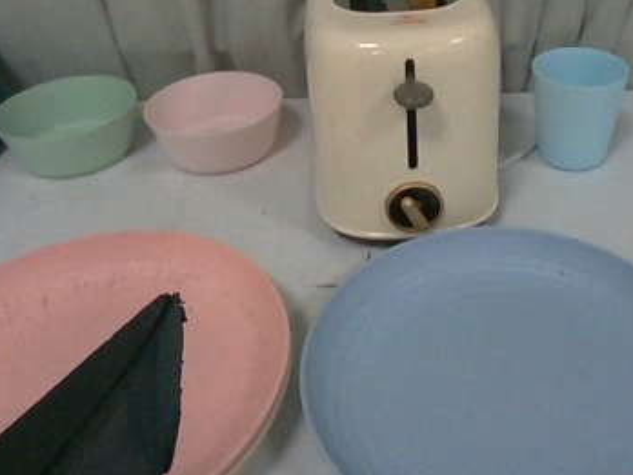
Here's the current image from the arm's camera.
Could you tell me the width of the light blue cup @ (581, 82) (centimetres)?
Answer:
roughly 6.6 cm
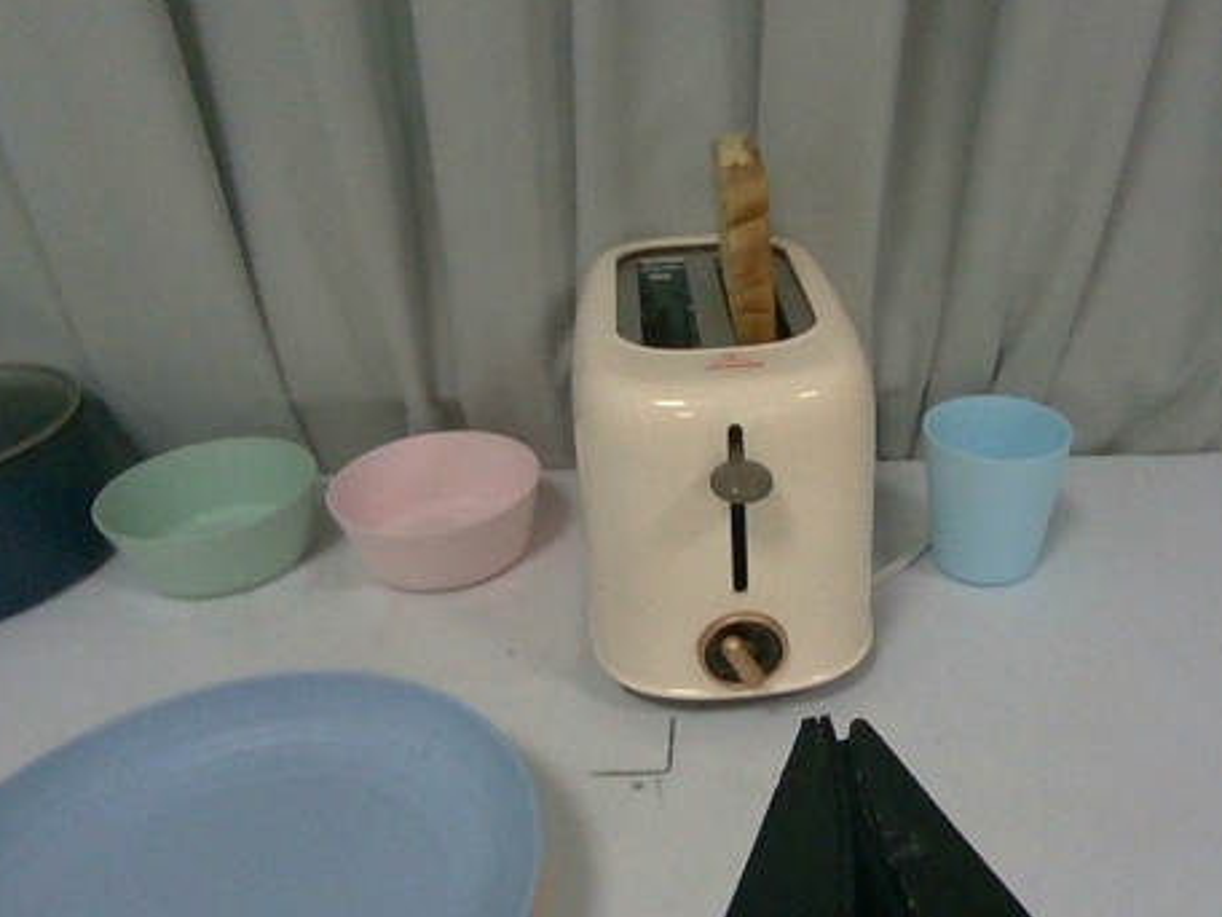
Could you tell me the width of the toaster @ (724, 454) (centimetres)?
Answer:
roughly 12.5 cm
